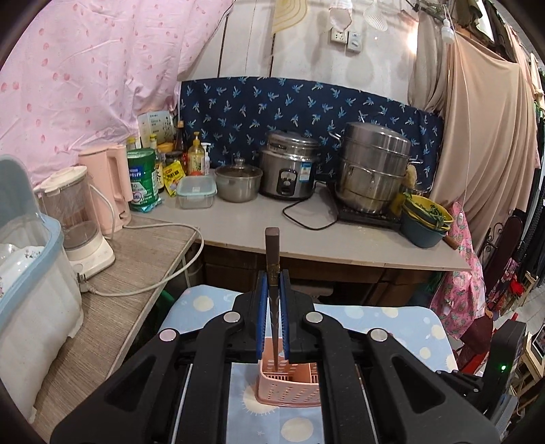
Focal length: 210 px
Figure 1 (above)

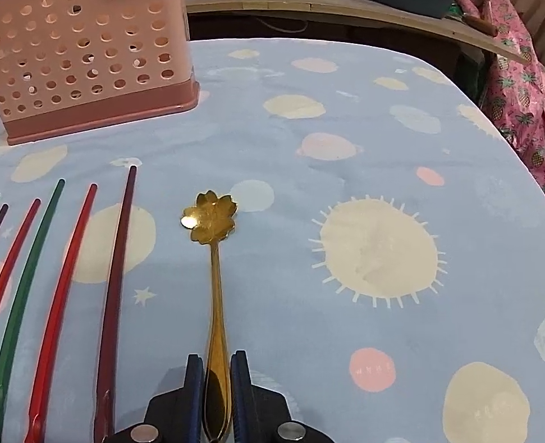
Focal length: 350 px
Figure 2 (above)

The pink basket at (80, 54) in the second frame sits 21cm from the camera.
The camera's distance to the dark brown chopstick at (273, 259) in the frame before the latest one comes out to 11cm.
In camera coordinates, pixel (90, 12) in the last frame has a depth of 19cm.
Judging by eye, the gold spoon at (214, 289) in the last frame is 15cm from the camera.
